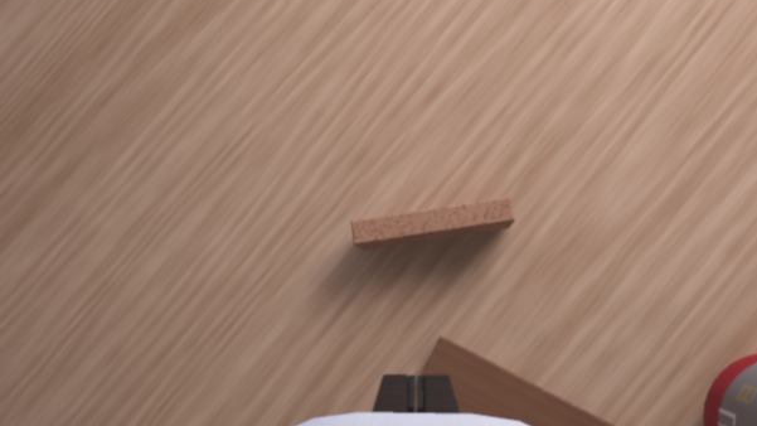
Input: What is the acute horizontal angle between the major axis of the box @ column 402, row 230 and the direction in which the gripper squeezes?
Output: 9°.
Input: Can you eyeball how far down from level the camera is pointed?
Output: 78°.
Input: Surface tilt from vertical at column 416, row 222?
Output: 90°.
